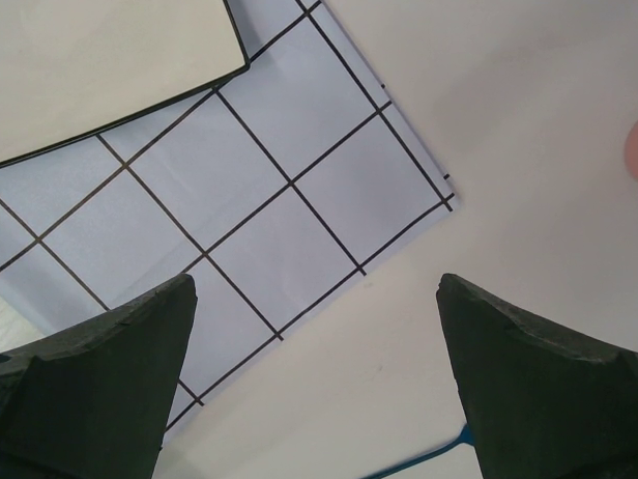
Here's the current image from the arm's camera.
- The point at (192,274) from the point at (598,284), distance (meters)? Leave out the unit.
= 0.34
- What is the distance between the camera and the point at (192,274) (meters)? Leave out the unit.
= 0.30
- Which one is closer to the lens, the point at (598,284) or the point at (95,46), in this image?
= point at (95,46)
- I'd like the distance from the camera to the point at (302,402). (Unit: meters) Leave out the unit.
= 0.33
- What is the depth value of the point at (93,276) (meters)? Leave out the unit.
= 0.29
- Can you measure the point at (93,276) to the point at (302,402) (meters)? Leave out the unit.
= 0.19
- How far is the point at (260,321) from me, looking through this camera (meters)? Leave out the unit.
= 0.31
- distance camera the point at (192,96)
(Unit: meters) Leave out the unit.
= 0.28
